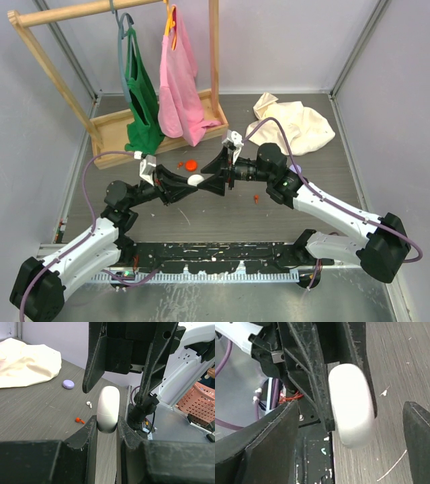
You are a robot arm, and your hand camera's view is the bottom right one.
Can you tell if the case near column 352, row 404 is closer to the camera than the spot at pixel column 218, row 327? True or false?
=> True
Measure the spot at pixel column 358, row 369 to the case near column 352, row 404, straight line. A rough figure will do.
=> Approximately 1 inch
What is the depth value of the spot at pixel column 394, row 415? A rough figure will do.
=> Approximately 17 inches
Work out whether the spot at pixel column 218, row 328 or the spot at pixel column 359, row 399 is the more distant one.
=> The spot at pixel column 218, row 328
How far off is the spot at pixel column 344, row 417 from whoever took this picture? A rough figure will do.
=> Approximately 6 inches
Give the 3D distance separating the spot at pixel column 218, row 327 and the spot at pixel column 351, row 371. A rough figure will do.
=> Approximately 13 inches
